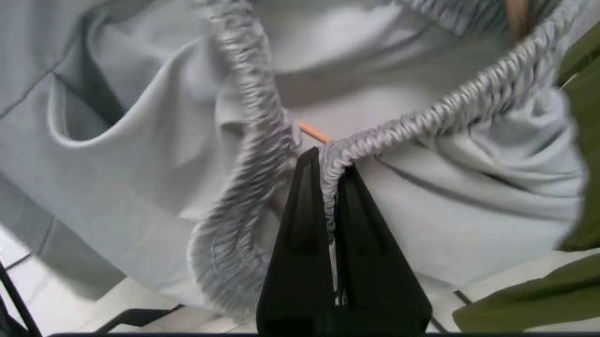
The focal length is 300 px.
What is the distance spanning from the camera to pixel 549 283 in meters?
0.482

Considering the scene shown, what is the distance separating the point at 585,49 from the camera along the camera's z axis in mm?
530

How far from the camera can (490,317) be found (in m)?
0.585

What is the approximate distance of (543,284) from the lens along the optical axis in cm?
49.2

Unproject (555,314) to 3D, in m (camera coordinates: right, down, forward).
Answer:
(0.409, 0.234, 0.474)

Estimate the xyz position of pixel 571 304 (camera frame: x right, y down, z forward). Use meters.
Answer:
(0.414, 0.209, 0.451)

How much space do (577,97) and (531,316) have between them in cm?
39.4

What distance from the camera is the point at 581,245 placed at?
45.7 centimetres

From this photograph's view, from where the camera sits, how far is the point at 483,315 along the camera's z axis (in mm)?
605

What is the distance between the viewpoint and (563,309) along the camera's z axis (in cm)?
46.2

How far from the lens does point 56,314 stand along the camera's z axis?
0.843 metres

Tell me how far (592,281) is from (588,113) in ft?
0.909

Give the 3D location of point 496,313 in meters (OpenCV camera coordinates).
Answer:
(0.380, 0.280, 0.572)

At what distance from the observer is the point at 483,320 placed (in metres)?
0.605
